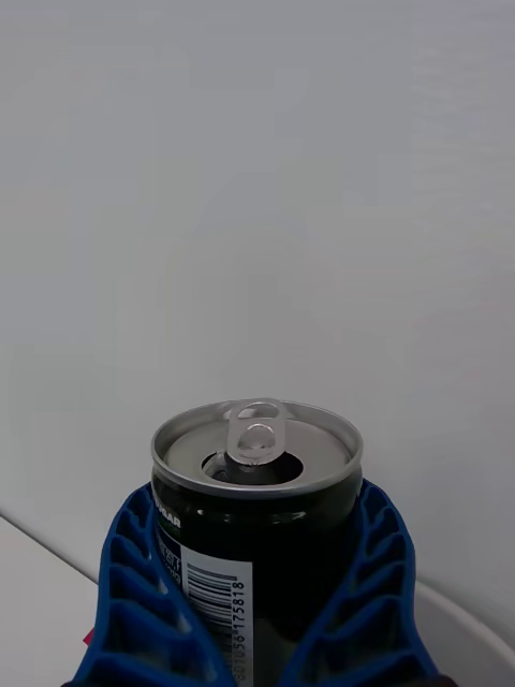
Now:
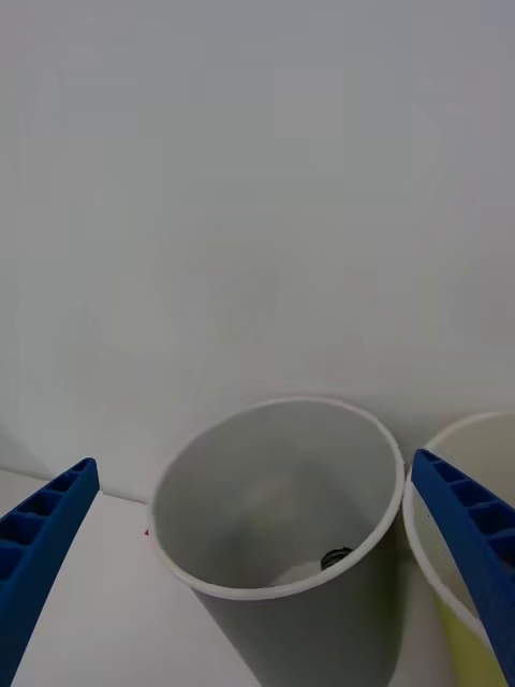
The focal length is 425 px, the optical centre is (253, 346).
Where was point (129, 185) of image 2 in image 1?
[151, 120]
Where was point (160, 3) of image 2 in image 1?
out of view
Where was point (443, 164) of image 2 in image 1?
out of view
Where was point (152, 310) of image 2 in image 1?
[153, 350]
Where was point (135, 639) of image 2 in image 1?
out of view
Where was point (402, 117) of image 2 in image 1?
out of view
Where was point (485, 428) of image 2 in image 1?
out of view
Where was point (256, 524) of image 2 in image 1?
out of view
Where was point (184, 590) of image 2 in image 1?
out of view
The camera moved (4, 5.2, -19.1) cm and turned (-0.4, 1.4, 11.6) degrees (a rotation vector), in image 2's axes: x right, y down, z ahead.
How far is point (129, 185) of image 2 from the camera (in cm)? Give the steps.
In image 1: (151, 120)
Lens distortion: small
Without the rotation = (151, 120) rotated by (0.4, -1.4, -11.6) degrees = (95, 141)
Parallax in y = 141 - 185 = -44 px
Pixels from centre = 141 - 346 = -205 px
Depth = (focal length · move down - pixels from centre · move ahead) / parallax = (425 · 5.2 - (-205) · (-19.1)) / (-44) = (2210 - 3915.5) / (-44) = -1705.5 / (-44) = 38.8 cm
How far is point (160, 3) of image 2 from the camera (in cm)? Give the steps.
In image 1: out of view, so can't triangulate
Depth by eye ≈ 30.3 cm
